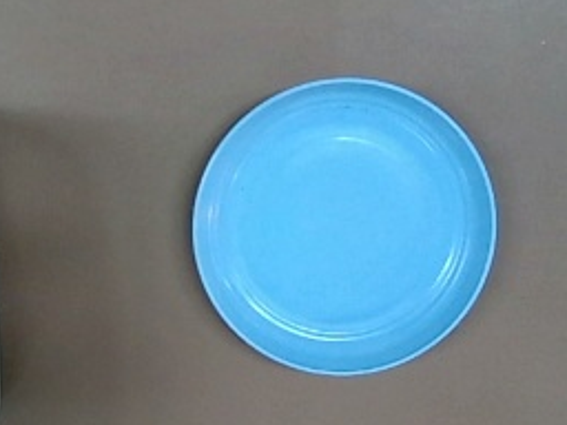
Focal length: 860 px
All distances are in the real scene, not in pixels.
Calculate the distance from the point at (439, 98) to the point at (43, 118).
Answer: About 26.6 centimetres.
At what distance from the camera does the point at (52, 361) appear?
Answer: About 59.6 centimetres.
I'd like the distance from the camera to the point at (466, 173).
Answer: About 57.6 centimetres.
